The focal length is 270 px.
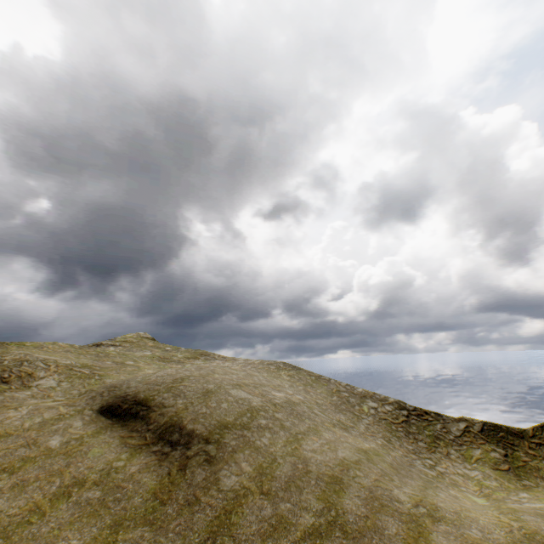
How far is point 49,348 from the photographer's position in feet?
95.8

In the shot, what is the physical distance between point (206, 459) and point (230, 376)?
1072 cm

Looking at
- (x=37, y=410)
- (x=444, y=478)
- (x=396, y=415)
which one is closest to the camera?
(x=37, y=410)

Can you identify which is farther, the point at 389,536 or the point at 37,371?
the point at 37,371

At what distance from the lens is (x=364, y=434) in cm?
2253

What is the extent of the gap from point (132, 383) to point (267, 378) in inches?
525

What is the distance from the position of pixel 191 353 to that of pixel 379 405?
2828 cm

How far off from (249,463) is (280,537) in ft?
12.1

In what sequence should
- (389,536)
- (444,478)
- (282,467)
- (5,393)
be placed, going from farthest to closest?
1. (444,478)
2. (5,393)
3. (282,467)
4. (389,536)

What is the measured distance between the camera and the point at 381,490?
11.9 metres

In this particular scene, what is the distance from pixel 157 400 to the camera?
56.9 ft

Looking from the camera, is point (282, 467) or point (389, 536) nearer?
point (389, 536)

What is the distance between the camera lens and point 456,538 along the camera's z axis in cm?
947

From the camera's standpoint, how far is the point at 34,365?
70.9 ft

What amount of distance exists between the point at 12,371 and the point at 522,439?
4304 cm

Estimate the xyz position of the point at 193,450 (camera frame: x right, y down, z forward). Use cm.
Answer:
(-383, 867, 1324)

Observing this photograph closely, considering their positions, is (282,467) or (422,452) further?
(422,452)

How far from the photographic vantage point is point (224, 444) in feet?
44.3

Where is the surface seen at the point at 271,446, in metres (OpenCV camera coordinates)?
(-0.02, 9.12, 14.20)

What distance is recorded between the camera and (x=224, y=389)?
62.4ft

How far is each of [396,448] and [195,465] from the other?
18175mm

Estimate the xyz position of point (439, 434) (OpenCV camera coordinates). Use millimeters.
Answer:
(16105, 15615, 26094)

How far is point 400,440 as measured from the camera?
24.3 m
